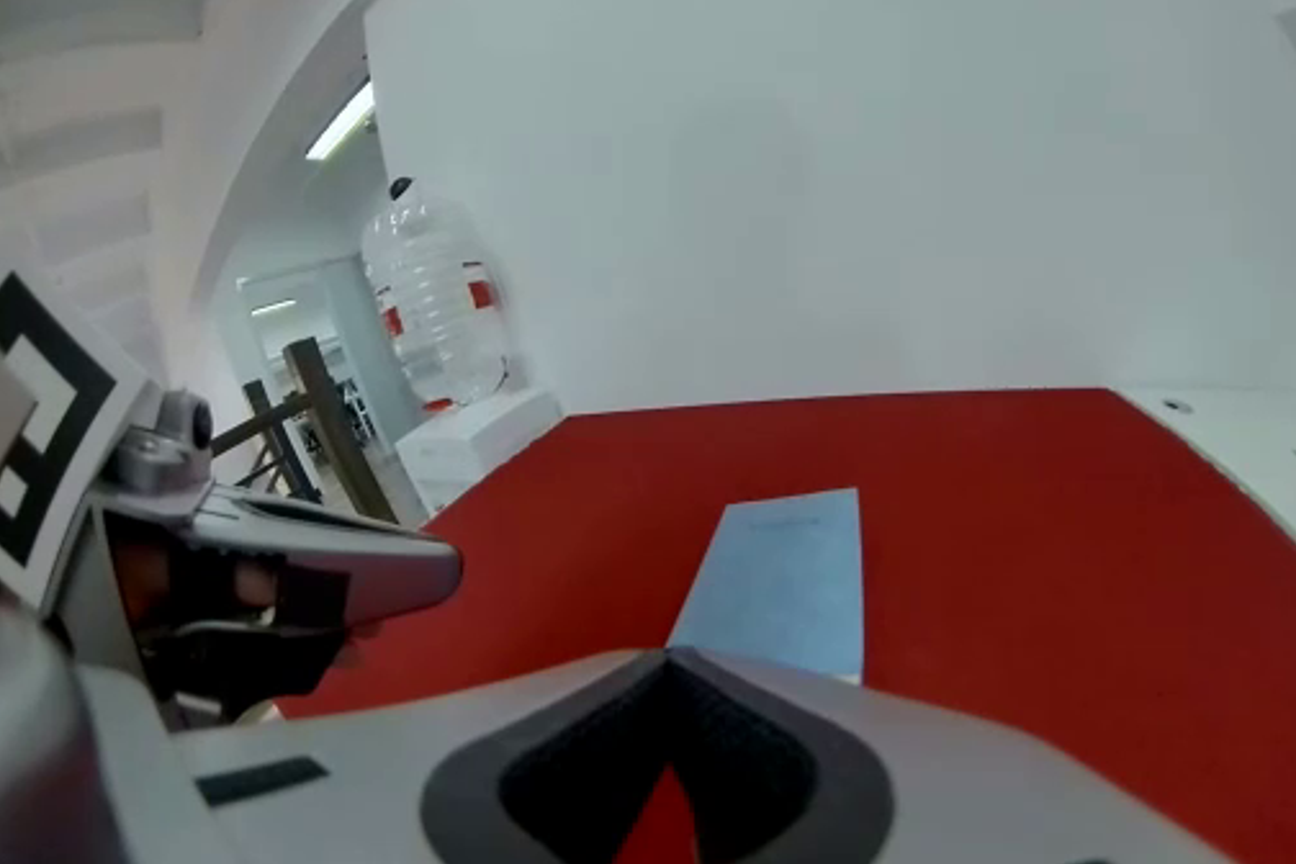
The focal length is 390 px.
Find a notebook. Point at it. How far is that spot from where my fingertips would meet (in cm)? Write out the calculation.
Where the fingertips would meet: at (635, 641), depth ≈ 10.7 cm
Notebook: at (783, 574), depth ≈ 33.4 cm
Forward = object depth - fingertip depth = 33.4 - 10.7 = 22.7 cm
Right of the fingertips ≈ 11.9 cm
Down from the fingertips ≈ 5.1 cm
Total distance = √(forward² + right² + down²) = √(22.7² + 11.9² + 5.1²) = 26.1 cm
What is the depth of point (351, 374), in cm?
401.3
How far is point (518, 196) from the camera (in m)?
0.735
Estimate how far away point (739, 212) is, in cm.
61.5
